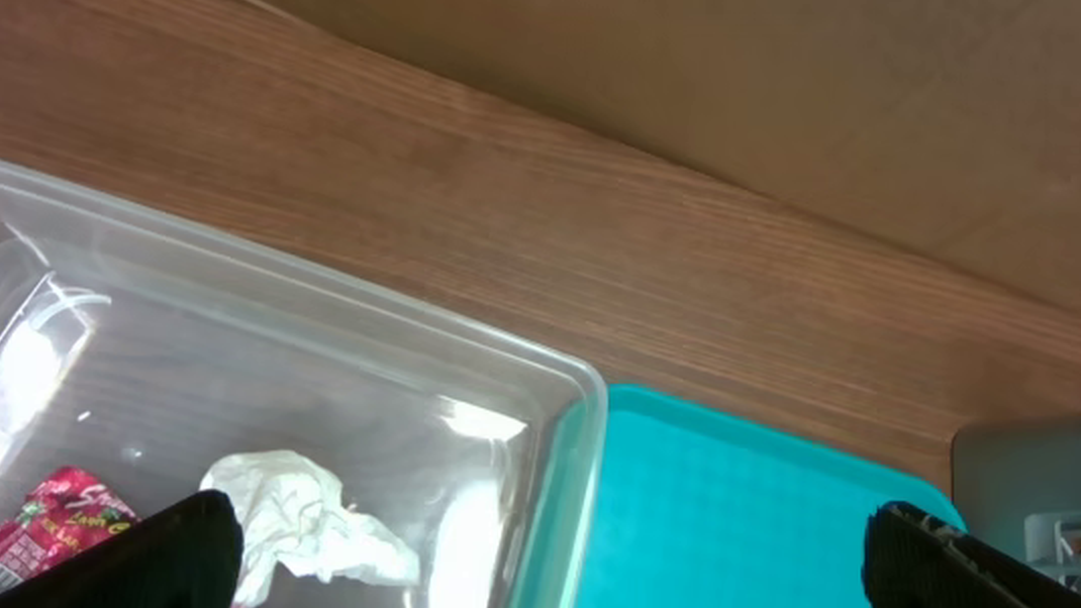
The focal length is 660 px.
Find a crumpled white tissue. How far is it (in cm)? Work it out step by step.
Position in the image: (312, 518)
Edge pixels: (300, 455), (316, 578)
Apparent size = √((316 − 300)² + (578 − 455)²) = 124 px
Actual size ≈ 5.9 cm
Depth = focal length × actual size / apparent size = 660 × 5.9 / 124 = 31.4 cm
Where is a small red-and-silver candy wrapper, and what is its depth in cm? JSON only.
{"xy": [55, 530], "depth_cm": 30.0}
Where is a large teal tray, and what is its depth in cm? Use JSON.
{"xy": [756, 536], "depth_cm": 42.3}
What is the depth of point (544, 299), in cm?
44.9
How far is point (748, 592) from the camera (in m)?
0.407
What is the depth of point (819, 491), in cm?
44.6
